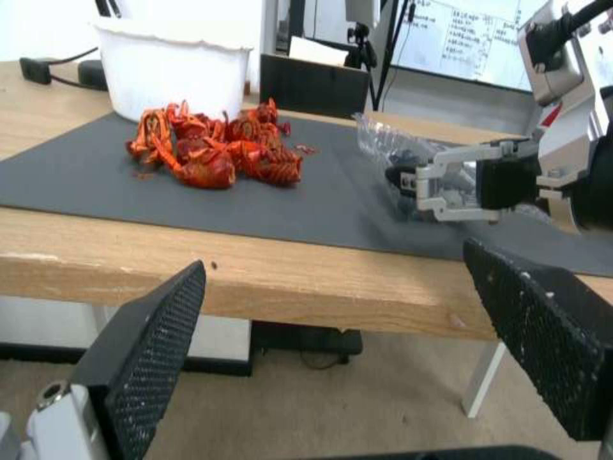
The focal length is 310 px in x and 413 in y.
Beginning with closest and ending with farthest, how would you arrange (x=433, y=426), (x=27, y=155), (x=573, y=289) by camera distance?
(x=573, y=289), (x=27, y=155), (x=433, y=426)

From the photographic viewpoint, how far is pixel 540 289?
83mm

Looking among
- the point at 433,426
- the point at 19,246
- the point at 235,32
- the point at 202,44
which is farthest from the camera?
the point at 433,426

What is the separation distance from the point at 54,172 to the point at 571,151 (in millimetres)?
396

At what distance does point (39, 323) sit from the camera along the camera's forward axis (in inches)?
39.79

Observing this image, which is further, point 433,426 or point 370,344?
point 370,344

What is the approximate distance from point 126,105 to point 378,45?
2388 mm

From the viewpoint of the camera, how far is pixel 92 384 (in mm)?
65

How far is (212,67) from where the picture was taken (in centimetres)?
41.1

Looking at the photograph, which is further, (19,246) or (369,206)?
(369,206)

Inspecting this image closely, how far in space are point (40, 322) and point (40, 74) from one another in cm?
75.9

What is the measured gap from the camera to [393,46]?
2377mm

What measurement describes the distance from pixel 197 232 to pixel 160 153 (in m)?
0.103

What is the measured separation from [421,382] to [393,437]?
255 millimetres

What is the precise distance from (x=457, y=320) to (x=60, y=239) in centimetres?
27.5

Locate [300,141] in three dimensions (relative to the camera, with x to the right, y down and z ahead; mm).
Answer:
(-7, -104, 475)

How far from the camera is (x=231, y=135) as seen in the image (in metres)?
0.366

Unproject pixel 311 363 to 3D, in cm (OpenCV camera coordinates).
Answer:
(2.7, 37.8, 120.2)

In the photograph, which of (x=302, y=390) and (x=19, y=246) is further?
(x=302, y=390)

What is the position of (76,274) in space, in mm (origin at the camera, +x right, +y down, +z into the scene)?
(-143, 20, 194)

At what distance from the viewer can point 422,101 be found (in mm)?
2899

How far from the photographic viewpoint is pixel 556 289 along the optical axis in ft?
0.269

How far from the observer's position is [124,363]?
71 millimetres
